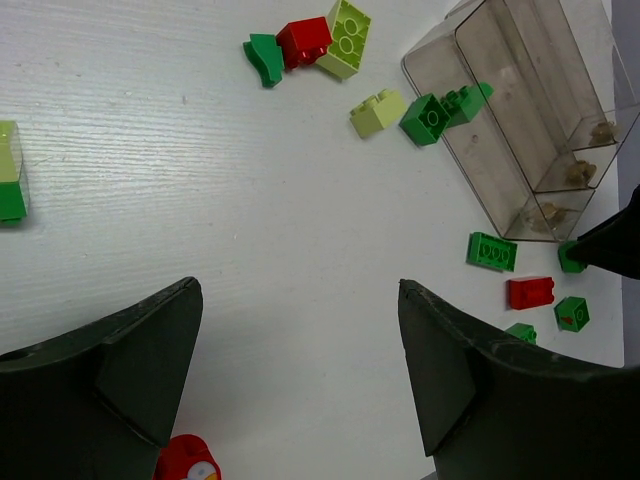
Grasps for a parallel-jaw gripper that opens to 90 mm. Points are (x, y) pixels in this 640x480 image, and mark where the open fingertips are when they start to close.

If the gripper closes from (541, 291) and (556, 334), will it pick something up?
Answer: No

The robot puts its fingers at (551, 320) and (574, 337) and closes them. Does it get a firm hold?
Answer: No

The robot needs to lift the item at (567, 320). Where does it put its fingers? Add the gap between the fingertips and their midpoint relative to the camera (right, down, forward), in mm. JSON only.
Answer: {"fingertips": [[557, 293], [570, 335]], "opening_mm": 65, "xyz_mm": [317, 90, 490]}

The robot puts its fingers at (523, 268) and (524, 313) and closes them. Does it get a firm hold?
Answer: Yes

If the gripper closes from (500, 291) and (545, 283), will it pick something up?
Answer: Yes

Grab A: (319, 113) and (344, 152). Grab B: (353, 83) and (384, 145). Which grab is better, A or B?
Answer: B

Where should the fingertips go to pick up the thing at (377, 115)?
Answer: [[356, 89], [383, 137]]

